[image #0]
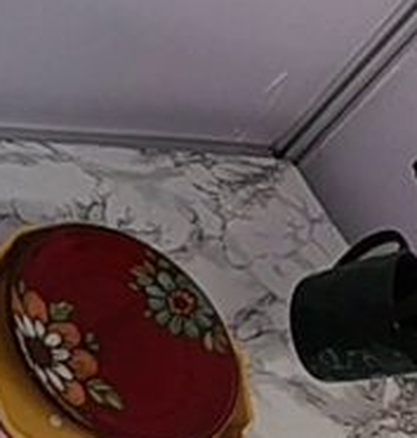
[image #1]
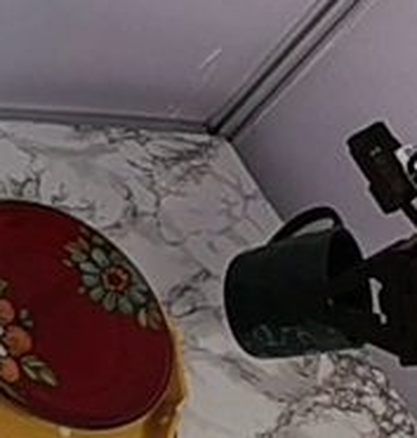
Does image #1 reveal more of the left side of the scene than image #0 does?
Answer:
No
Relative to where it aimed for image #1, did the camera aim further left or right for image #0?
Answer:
Left
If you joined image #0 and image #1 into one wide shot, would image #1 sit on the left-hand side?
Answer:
No
